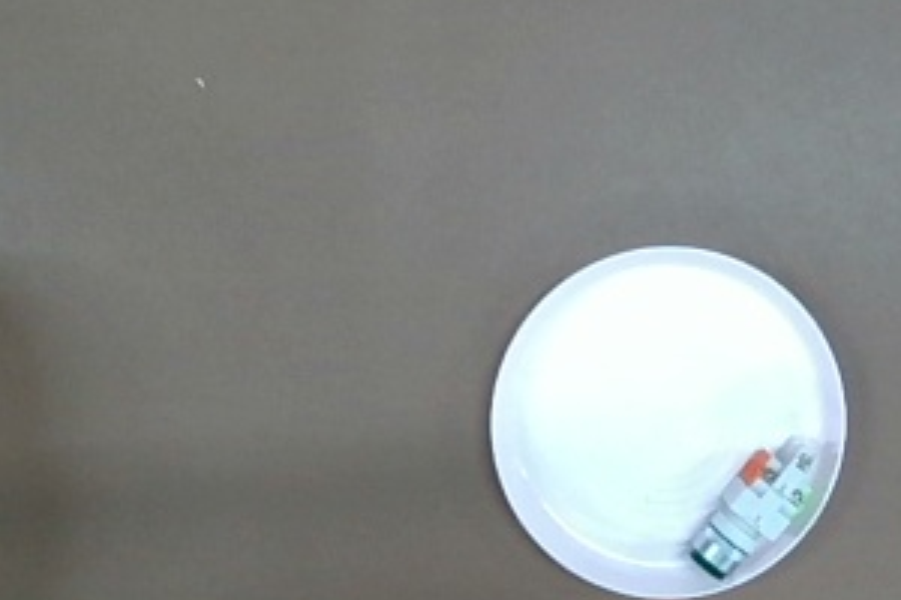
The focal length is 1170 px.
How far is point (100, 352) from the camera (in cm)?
61.3
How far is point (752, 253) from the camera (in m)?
0.609
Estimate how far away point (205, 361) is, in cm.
61.4
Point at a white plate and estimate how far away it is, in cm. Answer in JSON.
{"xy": [665, 367], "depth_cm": 61.5}
